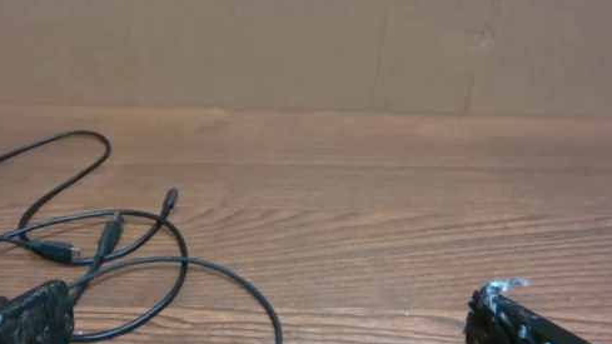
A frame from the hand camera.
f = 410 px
Looking at the spot at pixel (458, 48) and the spot at pixel (295, 220), the one further back is the spot at pixel (458, 48).
distance from the spot at pixel (458, 48) to the brown cardboard wall at (274, 23) is roughly 26.6 centimetres
The distance between the lens and the brown cardboard wall at (274, 23) is 55.9 centimetres.
The camera sees the spot at pixel (531, 260) at a depth of 36.7 centimetres.
The vector from the spot at pixel (356, 55) to the spot at pixel (81, 158) has a length of 39.2 centimetres.
